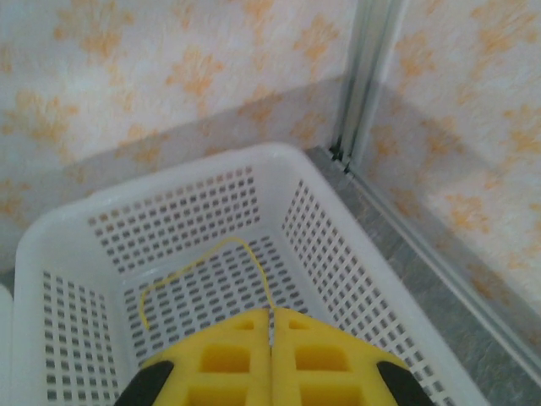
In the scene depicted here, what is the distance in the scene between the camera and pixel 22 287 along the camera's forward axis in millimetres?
245

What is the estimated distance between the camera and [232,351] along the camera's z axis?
0.236 ft

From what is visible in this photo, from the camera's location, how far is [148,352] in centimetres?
31.0

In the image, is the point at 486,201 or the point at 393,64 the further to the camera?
the point at 393,64

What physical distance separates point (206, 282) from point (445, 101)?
1.051 feet

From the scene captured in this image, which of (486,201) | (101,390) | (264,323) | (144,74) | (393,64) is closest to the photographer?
(264,323)

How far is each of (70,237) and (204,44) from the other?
21.5 cm

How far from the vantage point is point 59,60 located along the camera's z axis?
259mm

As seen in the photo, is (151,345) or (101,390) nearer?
(101,390)

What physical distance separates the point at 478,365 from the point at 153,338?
31.5 centimetres

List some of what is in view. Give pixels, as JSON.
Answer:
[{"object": "separate thin yellow cable", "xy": [211, 250]}]

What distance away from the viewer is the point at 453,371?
215 millimetres

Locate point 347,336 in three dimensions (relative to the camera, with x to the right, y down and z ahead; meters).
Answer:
(0.017, 0.030, 0.074)

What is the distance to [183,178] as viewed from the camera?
316mm

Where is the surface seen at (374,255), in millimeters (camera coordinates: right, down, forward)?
(81, 45, 265)

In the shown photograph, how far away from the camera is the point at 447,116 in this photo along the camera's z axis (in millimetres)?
355

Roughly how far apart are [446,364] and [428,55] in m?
0.294

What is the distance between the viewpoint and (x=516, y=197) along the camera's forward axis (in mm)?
325
